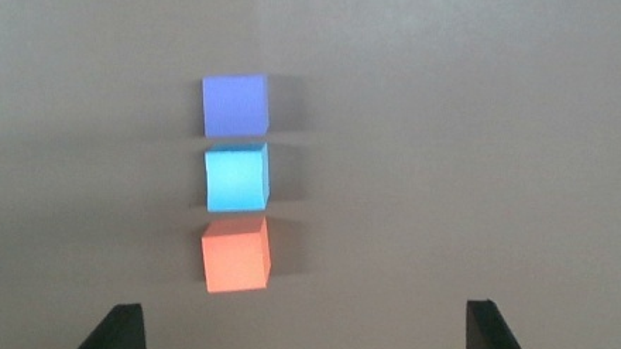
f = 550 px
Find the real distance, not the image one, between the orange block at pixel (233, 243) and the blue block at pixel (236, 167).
8 centimetres
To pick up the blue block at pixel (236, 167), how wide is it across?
6 centimetres
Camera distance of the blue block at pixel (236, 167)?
57 centimetres
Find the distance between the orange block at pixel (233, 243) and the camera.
57 centimetres
